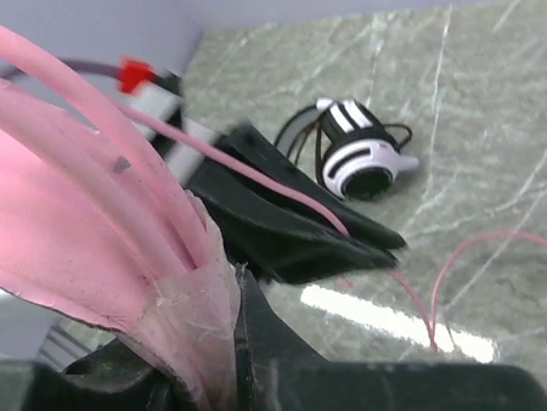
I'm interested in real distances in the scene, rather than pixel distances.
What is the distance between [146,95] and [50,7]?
689 mm

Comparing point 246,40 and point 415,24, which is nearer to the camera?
point 415,24

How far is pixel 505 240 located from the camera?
1.830ft

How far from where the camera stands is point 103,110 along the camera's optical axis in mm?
84

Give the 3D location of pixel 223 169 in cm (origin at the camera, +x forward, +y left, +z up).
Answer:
(29.0, 3.1, 2.2)

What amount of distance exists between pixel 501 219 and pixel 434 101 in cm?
20.2

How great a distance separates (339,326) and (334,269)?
33.0 centimetres

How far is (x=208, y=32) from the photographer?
1063 millimetres

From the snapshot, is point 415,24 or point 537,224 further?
point 415,24

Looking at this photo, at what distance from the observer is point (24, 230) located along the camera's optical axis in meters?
0.074

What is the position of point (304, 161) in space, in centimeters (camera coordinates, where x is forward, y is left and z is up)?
(75.8, -4.7, 6.9)

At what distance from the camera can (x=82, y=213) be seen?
0.078 metres

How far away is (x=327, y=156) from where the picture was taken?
0.623 meters

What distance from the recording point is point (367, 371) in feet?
0.112

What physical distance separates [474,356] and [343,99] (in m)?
0.430

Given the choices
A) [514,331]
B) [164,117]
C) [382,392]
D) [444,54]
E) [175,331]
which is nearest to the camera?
[382,392]

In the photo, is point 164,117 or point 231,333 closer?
point 231,333

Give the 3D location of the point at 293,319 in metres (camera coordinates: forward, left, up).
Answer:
(0.649, -0.026, -0.154)

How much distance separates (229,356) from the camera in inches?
3.24

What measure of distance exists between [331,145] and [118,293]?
0.562m

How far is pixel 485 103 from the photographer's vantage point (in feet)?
2.118

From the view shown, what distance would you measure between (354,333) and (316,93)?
0.409m

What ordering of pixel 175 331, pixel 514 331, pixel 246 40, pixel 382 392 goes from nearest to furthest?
pixel 382 392, pixel 175 331, pixel 514 331, pixel 246 40
